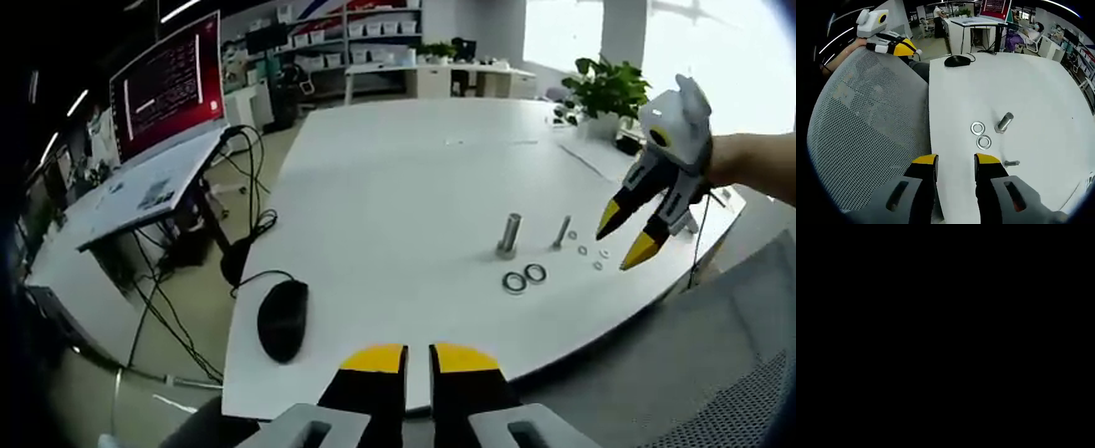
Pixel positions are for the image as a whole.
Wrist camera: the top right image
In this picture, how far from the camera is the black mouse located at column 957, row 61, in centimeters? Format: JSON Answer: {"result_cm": 36.7}
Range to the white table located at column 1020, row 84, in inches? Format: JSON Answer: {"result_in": 11.9}
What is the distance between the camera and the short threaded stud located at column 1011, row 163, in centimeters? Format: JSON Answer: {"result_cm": 14.7}
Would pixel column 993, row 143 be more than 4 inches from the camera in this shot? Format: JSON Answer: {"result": true}
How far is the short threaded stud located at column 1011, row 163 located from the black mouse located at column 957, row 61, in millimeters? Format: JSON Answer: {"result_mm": 389}
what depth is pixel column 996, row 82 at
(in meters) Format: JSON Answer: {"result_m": 0.315}
